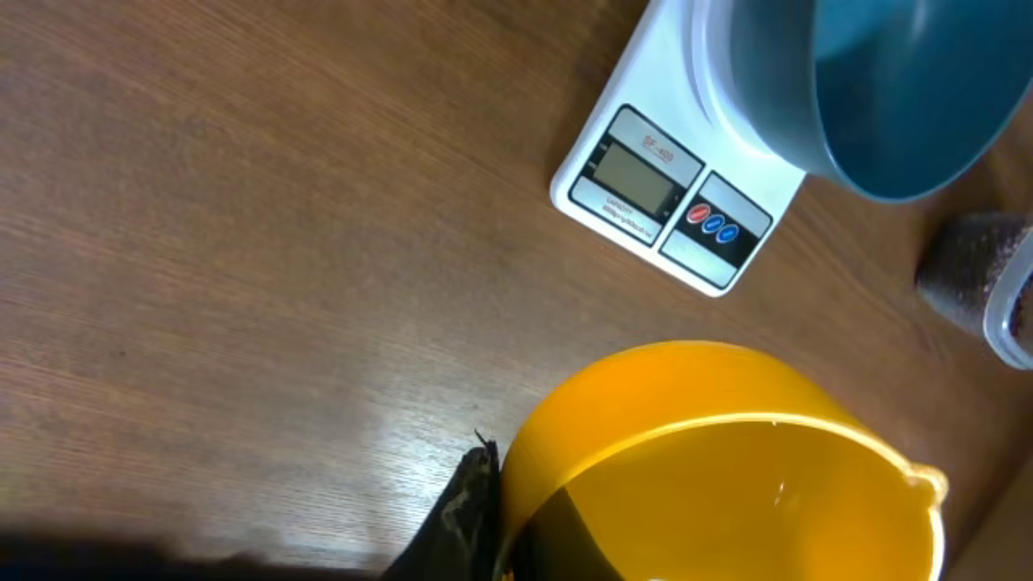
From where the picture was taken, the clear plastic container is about 414 mm away.
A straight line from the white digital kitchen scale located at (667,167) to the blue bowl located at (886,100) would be 132 mm long.
